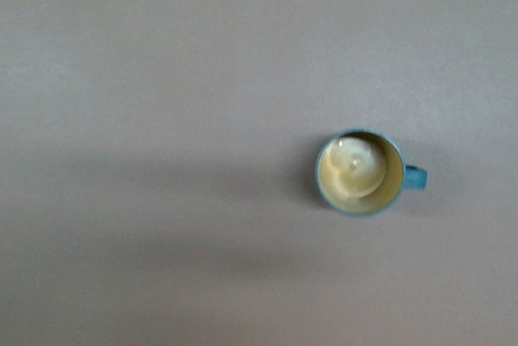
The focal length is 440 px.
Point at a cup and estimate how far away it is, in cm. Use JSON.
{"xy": [364, 172], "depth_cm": 49.6}
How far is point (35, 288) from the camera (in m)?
0.541
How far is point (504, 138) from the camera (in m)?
0.482
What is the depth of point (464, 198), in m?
0.499
